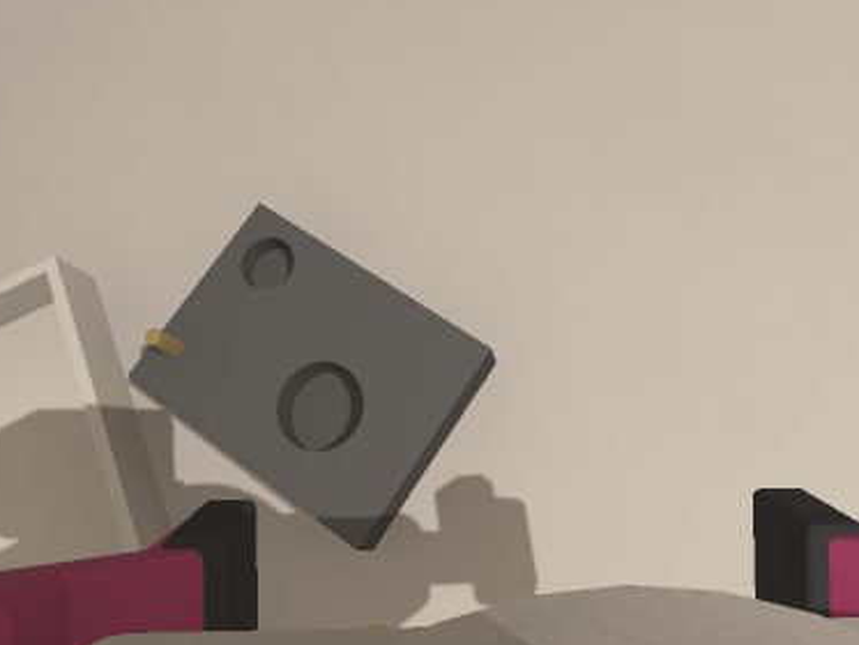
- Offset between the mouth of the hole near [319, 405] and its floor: 1.6cm
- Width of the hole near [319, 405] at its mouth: 2.8cm
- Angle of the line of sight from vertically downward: 17 deg
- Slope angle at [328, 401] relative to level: 0 deg
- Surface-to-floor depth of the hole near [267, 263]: 1.1cm
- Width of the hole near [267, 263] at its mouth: 1.9cm
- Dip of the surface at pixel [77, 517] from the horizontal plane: 0 deg
